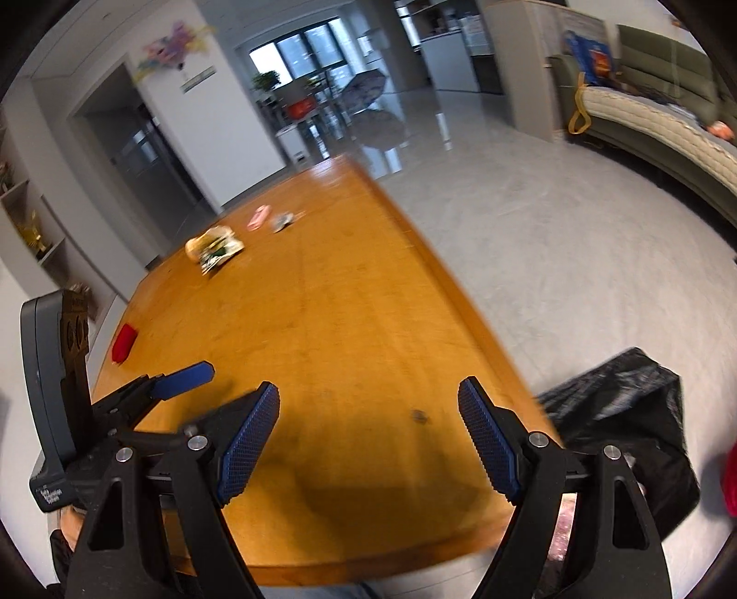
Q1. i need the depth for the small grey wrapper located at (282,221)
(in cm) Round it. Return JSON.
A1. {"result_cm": 45}

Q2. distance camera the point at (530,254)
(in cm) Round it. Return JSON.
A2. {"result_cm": 80}

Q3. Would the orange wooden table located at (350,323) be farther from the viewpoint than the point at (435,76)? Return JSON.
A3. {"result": false}

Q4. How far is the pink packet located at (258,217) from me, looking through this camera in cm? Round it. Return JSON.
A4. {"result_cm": 54}

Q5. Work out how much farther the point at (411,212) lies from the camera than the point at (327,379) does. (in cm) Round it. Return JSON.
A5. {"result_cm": 95}

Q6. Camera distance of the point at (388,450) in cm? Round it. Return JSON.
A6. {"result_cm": 18}

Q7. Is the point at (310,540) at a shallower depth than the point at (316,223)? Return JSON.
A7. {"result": true}

